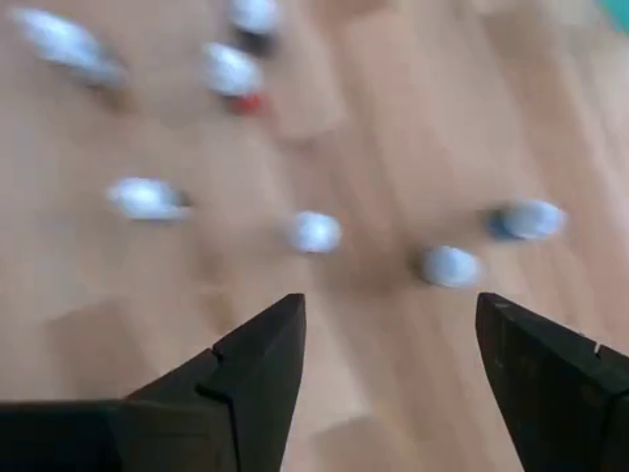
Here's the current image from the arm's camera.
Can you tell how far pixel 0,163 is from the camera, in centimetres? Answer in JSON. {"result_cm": 21.4}
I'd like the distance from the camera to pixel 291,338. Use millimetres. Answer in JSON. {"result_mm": 90}
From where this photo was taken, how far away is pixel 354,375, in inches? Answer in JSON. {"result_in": 8.3}
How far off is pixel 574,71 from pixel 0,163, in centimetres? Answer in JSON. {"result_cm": 29.8}
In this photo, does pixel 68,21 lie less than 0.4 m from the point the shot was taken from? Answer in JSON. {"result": true}
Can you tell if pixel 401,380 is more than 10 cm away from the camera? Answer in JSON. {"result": true}
